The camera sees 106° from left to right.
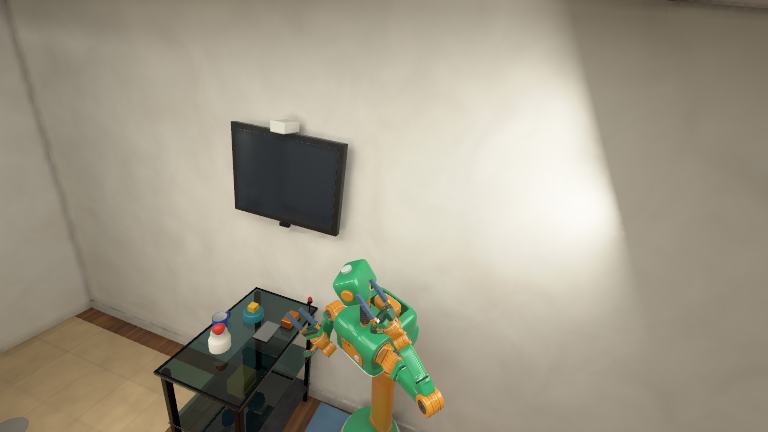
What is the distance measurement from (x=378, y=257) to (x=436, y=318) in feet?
1.601

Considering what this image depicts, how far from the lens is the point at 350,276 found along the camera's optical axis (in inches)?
41.70

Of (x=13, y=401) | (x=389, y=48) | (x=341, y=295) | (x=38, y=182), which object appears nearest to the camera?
(x=341, y=295)

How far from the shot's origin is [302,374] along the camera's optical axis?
2.173 metres

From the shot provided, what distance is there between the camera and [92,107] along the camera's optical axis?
1.863 m

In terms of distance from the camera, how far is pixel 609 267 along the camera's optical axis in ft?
4.340

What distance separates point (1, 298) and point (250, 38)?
8.570ft

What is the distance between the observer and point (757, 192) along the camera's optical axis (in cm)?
109.0

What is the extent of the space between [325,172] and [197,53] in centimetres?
94.0

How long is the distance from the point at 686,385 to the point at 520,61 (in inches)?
67.68

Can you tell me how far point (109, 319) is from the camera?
2560 millimetres

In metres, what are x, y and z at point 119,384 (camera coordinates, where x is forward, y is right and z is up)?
(2.066, -1.877, -1.196)

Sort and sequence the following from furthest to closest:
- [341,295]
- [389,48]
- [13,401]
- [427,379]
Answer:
[13,401]
[389,48]
[341,295]
[427,379]

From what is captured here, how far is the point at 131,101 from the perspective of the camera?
176.0cm

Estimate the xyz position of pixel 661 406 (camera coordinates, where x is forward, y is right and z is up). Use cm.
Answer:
(147.6, 140.7, -96.6)

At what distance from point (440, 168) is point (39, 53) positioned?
260.6cm

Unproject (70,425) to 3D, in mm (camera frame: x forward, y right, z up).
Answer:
(1802, -1940, -1297)

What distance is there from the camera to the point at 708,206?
3.758 ft

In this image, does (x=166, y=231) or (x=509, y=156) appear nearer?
(x=509, y=156)

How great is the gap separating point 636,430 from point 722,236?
3.736 feet

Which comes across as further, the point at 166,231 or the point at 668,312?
the point at 166,231

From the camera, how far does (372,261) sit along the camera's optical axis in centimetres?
166.6

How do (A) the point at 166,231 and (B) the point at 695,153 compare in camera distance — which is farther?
(A) the point at 166,231
